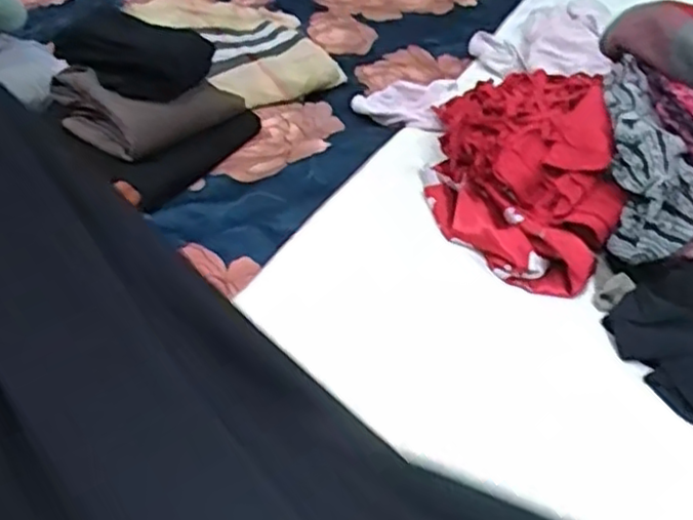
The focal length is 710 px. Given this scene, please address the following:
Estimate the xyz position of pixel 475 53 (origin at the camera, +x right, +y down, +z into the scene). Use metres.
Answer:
(0.183, -0.294, 1.015)

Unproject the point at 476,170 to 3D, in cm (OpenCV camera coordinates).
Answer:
(14.1, -9.7, 77.5)

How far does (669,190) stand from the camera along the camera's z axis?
0.647m

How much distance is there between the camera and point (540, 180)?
0.731 meters

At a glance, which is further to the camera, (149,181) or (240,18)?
(240,18)

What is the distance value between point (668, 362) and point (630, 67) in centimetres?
30.9

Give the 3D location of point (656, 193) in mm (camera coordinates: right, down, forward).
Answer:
(278, -60, 644)

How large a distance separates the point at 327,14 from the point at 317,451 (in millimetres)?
929

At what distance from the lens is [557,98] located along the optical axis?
75.5 cm

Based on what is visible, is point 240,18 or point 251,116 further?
point 240,18

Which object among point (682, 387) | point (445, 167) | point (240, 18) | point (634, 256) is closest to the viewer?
point (682, 387)

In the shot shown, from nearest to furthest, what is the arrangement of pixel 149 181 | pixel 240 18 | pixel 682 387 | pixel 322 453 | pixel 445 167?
1. pixel 322 453
2. pixel 682 387
3. pixel 149 181
4. pixel 445 167
5. pixel 240 18

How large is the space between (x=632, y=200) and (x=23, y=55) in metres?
0.710

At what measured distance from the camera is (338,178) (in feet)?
2.549

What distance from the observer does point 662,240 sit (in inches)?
25.55

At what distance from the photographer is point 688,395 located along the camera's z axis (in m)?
0.585

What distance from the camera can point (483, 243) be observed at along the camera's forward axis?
69.7 cm

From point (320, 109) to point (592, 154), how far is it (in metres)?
0.349

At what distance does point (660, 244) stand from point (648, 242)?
0.034 ft

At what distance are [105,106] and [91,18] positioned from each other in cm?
18.2

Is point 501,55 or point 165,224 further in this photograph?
point 501,55

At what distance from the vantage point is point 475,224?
2.334 ft

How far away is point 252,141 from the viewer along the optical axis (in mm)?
845
